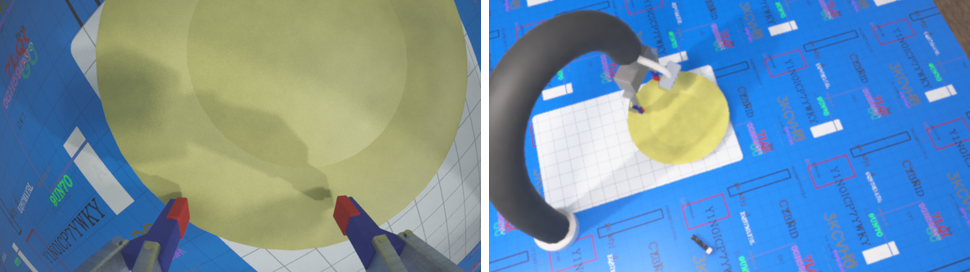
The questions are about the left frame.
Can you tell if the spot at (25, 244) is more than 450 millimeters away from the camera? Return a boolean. false
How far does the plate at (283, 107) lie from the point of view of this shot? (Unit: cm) 12.0 centimeters
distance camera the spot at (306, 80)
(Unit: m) 0.115 meters
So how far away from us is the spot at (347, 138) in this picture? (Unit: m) 0.122 meters
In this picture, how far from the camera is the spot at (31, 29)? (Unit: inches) 4.6 inches
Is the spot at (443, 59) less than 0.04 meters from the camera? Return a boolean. false
